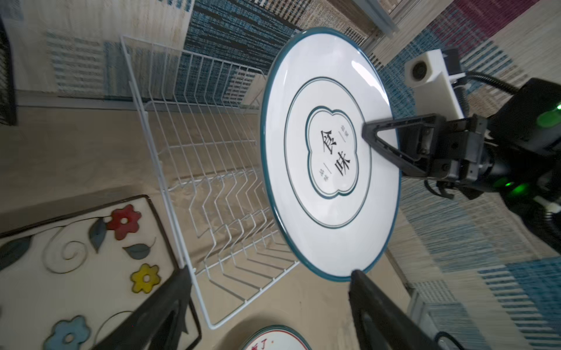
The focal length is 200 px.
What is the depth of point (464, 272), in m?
0.58
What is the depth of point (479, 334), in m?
0.57
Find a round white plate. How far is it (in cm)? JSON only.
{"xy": [332, 184], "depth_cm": 17.8}
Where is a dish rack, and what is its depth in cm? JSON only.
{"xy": [197, 94], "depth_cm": 49.8}
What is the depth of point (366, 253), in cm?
17.9
